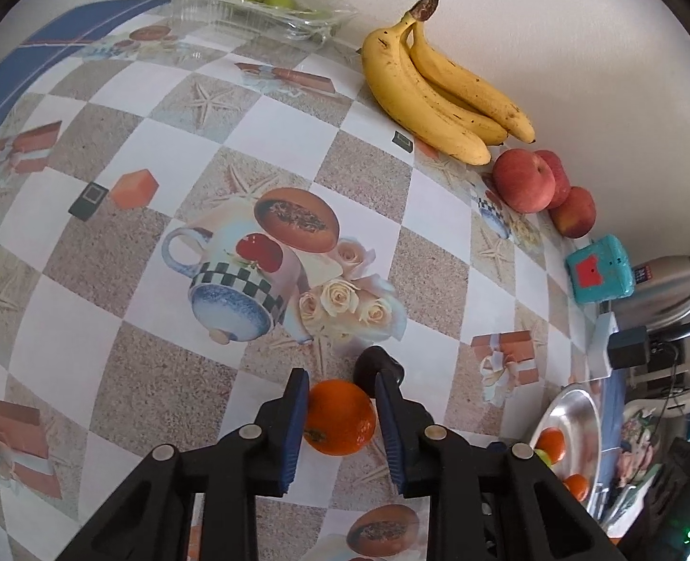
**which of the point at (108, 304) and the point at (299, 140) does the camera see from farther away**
The point at (299, 140), I'd say.

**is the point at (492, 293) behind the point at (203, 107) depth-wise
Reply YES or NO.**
YES

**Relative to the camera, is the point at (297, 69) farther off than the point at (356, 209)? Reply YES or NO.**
YES

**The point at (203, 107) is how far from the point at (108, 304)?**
Estimated: 14.7 cm.

